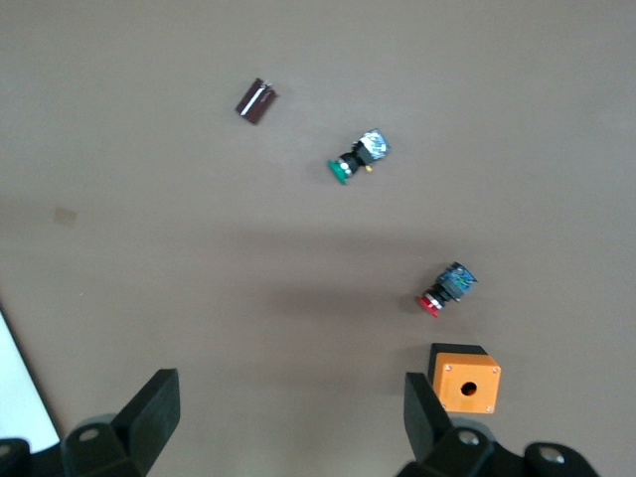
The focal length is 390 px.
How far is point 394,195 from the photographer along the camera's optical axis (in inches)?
20.89

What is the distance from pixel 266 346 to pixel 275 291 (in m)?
0.087

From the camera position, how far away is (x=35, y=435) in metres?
0.594

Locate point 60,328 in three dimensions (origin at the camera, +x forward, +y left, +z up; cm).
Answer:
(57.7, 39.5, -13.4)

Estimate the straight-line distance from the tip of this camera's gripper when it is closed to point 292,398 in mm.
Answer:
468

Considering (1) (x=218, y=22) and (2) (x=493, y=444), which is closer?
(2) (x=493, y=444)

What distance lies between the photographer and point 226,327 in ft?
1.874

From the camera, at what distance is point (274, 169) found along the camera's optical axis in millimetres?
527

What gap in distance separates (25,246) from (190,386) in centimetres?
31.7

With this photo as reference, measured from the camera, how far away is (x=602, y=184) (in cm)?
52.3

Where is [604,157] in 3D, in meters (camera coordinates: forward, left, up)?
(0.516, -0.385, 0.112)

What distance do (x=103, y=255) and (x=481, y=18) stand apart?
1.993 feet

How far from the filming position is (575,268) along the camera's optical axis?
21.46 inches

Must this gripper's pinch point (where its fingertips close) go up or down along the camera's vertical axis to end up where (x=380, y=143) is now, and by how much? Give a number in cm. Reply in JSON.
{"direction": "up", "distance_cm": 18.4}

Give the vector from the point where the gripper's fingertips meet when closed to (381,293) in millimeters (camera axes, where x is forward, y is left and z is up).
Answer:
(393, -98, -18)

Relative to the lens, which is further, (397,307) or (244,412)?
(244,412)

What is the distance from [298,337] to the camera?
572 mm

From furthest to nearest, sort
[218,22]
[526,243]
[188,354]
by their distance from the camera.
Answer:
[188,354] → [526,243] → [218,22]

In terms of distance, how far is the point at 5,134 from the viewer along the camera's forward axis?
0.525 m

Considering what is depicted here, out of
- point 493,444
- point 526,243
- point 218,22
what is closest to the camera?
point 493,444

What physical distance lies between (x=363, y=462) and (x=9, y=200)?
66.1cm

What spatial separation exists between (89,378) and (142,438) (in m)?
0.581

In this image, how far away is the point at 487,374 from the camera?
0.511 m

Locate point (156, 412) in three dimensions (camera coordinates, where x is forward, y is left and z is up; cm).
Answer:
(12.9, 5.6, -5.9)

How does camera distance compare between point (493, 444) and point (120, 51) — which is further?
point (120, 51)

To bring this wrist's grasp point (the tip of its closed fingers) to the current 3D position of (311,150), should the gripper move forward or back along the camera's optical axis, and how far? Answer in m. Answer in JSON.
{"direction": "forward", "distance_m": 0.357}

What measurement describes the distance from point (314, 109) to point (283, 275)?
233 millimetres
